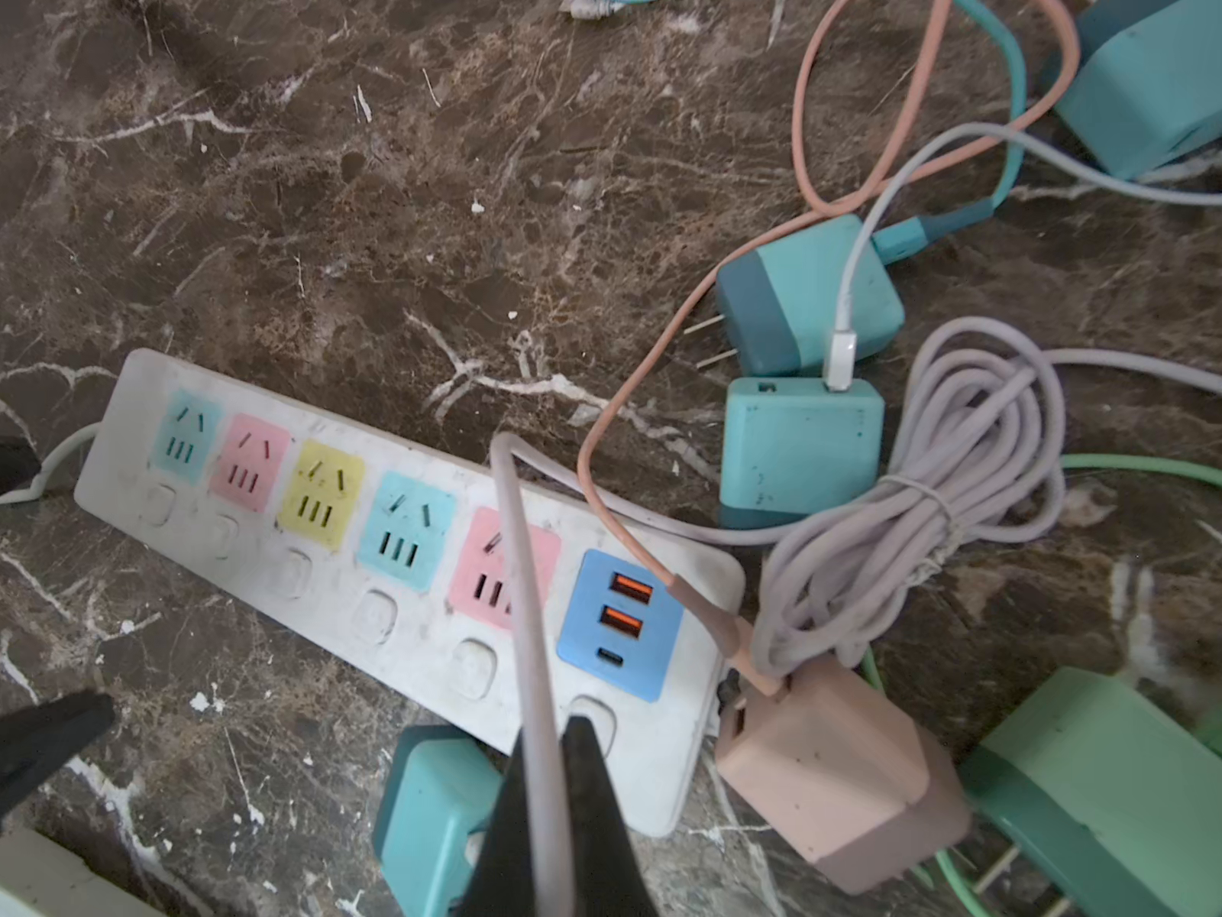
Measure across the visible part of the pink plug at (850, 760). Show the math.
Physical size: about 4.3 cm
Opposite edges: (783, 835), (898, 708)
Size in the image = sqrt((898 - 783)^2 + (835 - 708)^2) = 171 px
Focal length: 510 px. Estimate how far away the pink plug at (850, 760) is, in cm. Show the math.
Depth = focal length * physical size / size in the image = 510 * 4.3 / 171 = 12.8 cm
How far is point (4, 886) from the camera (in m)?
0.22
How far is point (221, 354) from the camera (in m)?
0.28
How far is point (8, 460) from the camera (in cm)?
17.6
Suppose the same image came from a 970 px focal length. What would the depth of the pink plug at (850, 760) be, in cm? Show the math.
Depth = focal length * physical size / size in the image = 970 * 4.3 / 171 = 24.4 cm
